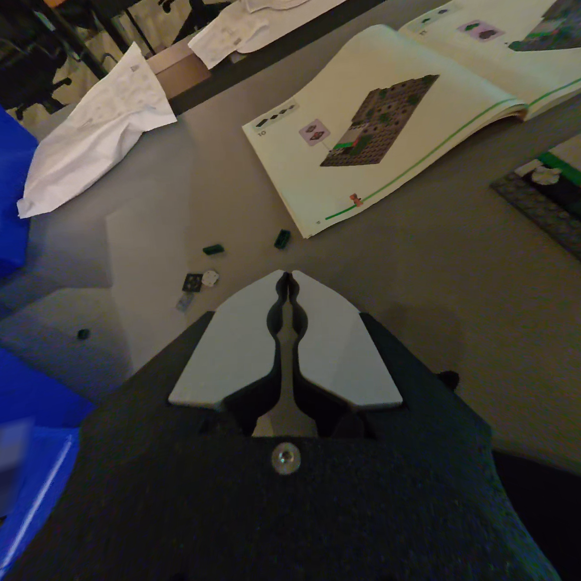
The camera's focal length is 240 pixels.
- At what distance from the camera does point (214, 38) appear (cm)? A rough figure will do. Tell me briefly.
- 35 cm.
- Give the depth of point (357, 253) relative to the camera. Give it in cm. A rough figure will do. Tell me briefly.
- It's 19 cm away.
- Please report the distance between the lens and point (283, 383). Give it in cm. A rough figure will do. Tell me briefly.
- 17 cm.
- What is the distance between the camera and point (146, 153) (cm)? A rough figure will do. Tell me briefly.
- 31 cm, roughly.
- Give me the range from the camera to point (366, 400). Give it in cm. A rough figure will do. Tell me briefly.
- Maybe 6 cm.
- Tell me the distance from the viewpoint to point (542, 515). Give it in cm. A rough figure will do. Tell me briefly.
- Depth: 10 cm.
